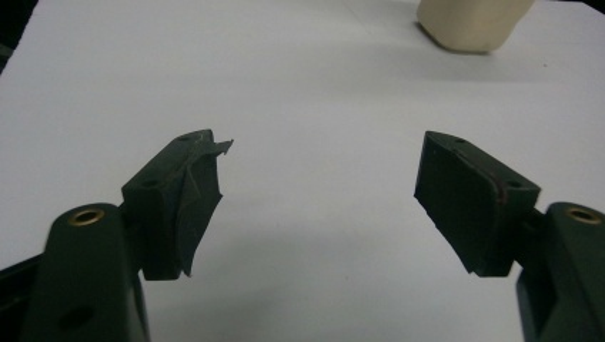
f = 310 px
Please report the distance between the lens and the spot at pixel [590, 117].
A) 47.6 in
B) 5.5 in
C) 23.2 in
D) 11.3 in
D
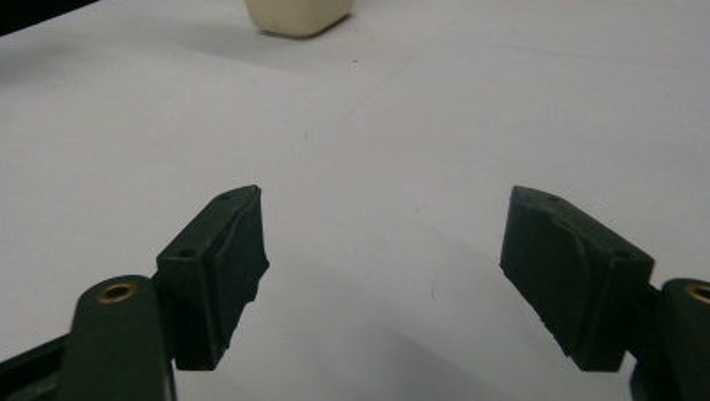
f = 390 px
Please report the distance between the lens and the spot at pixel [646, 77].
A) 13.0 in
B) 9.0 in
B
